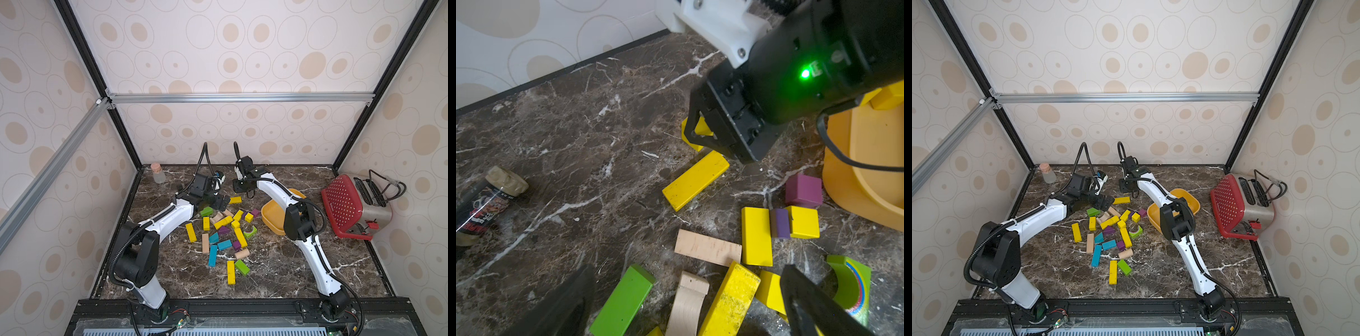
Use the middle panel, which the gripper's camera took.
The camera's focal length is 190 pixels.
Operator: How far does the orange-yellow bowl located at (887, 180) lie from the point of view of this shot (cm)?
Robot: approx. 24.8 cm
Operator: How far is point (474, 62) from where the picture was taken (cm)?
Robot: approx. 28.7 cm
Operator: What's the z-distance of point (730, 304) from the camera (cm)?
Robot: approx. 18.7 cm
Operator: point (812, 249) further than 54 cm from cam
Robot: no
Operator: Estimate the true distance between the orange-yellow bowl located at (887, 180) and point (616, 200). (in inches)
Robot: approx. 14.5 in
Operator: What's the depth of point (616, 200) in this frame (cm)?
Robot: approx. 24.7 cm
